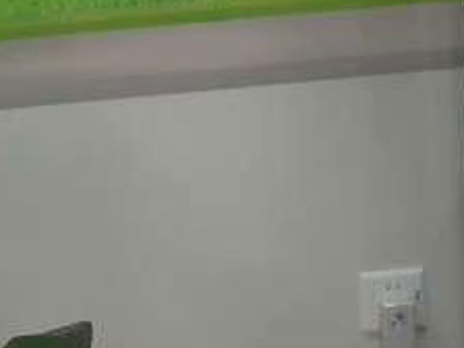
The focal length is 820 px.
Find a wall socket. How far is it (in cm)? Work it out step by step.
Location: (380, 284)
Opposite edges: (358, 304), (426, 297)
Apparent size = sqrt((426 - 358)**2 + (304 - 297)**2) = 68 px
Physical size ~ 9.0 cm
Distance from the camera = focal length * physical size / apparent size = 820 * 9.0 / 68 = 108.5 cm
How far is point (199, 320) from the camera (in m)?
1.07
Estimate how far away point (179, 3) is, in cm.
100.6
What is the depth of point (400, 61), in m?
1.03
